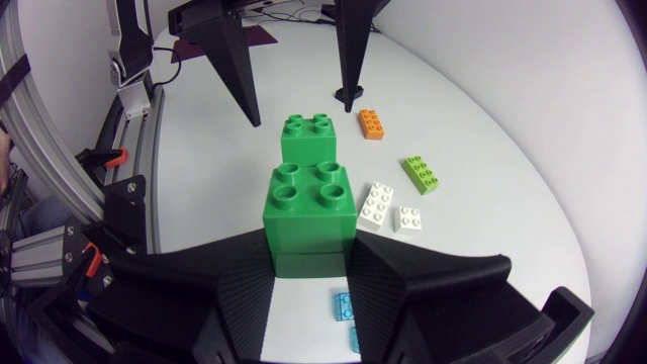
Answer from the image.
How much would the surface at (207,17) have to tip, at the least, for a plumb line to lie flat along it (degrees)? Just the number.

48

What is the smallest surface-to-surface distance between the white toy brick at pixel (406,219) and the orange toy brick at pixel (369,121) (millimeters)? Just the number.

147

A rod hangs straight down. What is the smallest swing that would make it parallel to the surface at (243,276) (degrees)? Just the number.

8

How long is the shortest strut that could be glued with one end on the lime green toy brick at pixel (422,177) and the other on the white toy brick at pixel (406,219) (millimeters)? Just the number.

48

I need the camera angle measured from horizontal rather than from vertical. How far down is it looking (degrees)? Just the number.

53

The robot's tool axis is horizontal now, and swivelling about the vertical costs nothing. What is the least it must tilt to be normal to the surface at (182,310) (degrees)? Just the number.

49

